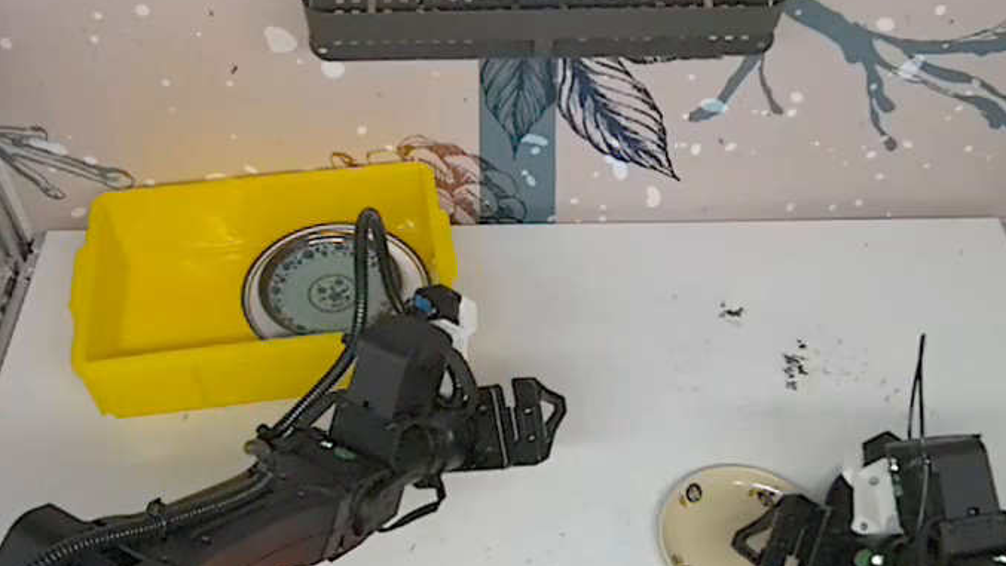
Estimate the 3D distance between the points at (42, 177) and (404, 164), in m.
0.416
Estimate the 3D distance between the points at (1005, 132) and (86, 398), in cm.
102.3
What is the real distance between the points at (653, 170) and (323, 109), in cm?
38.0
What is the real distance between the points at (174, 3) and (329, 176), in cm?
24.5
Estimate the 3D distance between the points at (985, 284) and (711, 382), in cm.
35.9
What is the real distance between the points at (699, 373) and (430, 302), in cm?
39.7
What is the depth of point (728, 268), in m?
1.216
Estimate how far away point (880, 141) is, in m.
1.214
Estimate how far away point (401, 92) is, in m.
1.162
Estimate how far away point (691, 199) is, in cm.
126.4
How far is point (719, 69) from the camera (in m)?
1.147
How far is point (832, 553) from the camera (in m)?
0.811
